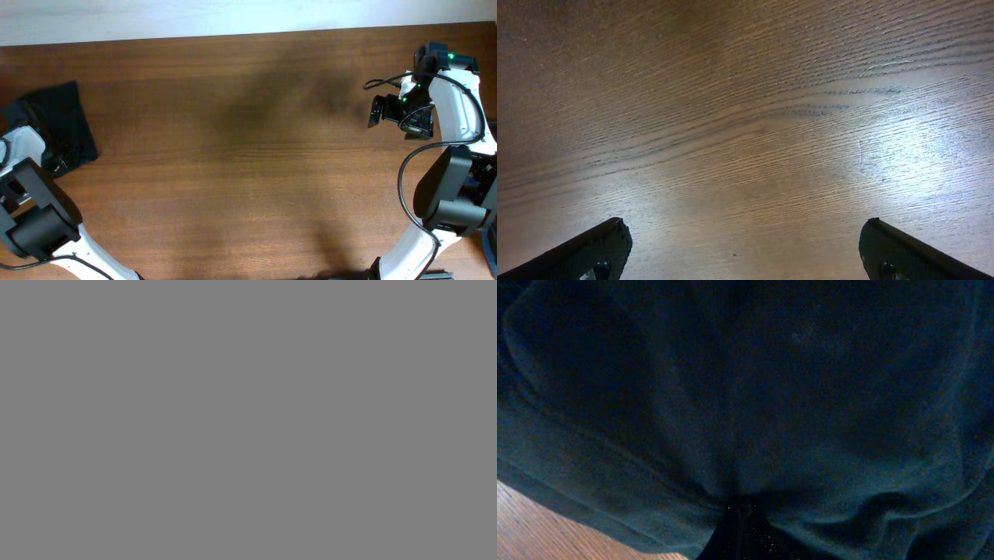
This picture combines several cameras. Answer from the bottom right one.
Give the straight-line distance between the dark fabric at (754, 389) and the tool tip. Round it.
5cm away.
